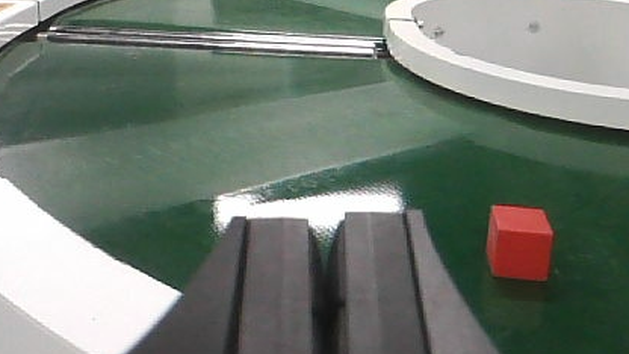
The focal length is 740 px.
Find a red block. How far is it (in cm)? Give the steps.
Location: (520, 235)
Edges: (516, 277), (523, 208)
Size in the image = sqrt((523 - 516)^2 + (277 - 208)^2) = 69 px
Real size ≈ 4.7 cm
Distance from the camera = focal length * real size / size in the image = 740 * 4.7 / 69 = 50.4 cm
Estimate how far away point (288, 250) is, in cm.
10.4
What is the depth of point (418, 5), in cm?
119.6
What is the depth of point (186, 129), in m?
0.72
